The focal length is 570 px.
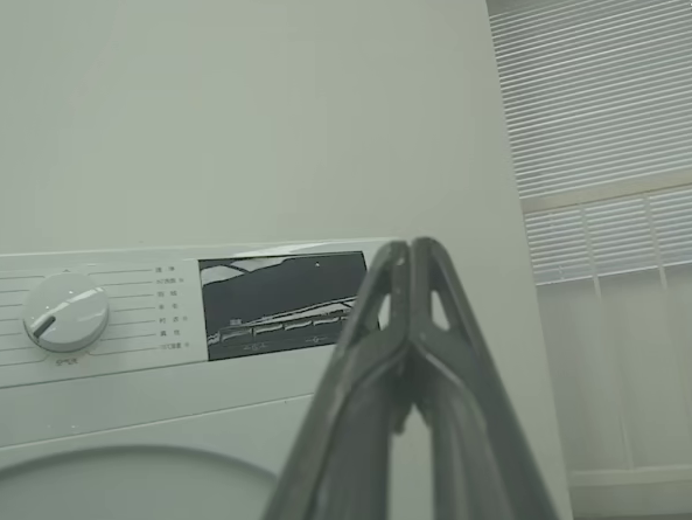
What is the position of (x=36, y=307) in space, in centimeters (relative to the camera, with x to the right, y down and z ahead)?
(-22.2, 3.3, 44.7)

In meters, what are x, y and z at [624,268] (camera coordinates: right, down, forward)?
(0.853, 0.027, 1.681)

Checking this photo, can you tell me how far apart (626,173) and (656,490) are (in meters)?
0.972

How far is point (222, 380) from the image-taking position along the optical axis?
484 mm

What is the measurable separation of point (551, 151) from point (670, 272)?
516 mm

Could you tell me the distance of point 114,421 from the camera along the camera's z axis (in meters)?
0.453

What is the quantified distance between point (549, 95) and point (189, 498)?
5.296ft

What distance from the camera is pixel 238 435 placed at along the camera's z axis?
0.479m

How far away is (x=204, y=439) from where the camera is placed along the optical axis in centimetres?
47.1

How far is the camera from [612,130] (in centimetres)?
163.8

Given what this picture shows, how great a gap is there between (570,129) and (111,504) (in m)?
1.617

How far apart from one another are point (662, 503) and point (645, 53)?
136.6 centimetres

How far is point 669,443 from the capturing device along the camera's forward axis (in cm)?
167.3

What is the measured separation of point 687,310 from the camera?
1.615 metres

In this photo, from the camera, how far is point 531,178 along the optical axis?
172.2 cm

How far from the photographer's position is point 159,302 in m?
0.486

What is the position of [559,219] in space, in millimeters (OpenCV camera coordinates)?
(676, -129, 1761)

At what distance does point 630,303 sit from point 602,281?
0.349ft
